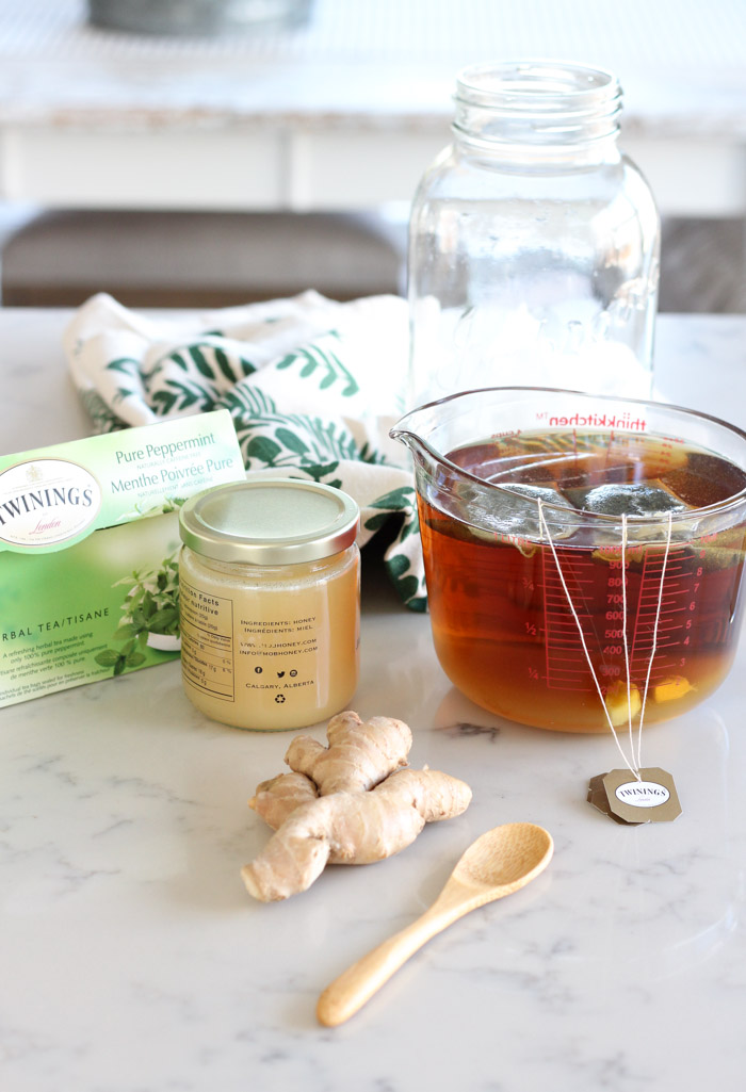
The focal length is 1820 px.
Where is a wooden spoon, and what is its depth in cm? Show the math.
Pixel: (455, 899)
Opposite edges: (318, 1016), (542, 829)
Span in pixels = sqrt((542 - 318)^2 + (1016 - 829)^2) = 292 px
Physical span: about 10.4 cm
Depth = focal length * physical span / span in pixels = 1820 * 10.4 / 292 = 64.8 cm
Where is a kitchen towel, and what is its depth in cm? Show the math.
Pixel: (270, 393)
Opposite edges: (77, 311), (407, 455)
Span in pixels = sqrt((407 - 77)^2 + (455 - 311)^2) = 360 px
Physical span: about 20.0 cm
Depth = focal length * physical span / span in pixels = 1820 * 20.0 / 360 = 101.1 cm
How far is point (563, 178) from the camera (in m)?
0.919
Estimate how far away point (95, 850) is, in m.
0.668
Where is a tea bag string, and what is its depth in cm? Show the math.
Pixel: (584, 646)
Opposite edges: (538, 499), (639, 779)
Span in pixels = sqrt((639 - 538)^2 + (779 - 499)^2) = 298 px
Physical span: about 11.7 cm
Depth = focal length * physical span / span in pixels = 1820 * 11.7 / 298 = 71.5 cm
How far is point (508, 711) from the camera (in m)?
0.729
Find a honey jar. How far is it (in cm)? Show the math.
Pixel: (269, 602)
Opposite edges: (269, 729), (271, 479)
Span in pixels = sqrt((271 - 269)^2 + (729 - 479)^2) = 250 px
Physical span: about 9.9 cm
Depth = focal length * physical span / span in pixels = 1820 * 9.9 / 250 = 72.1 cm
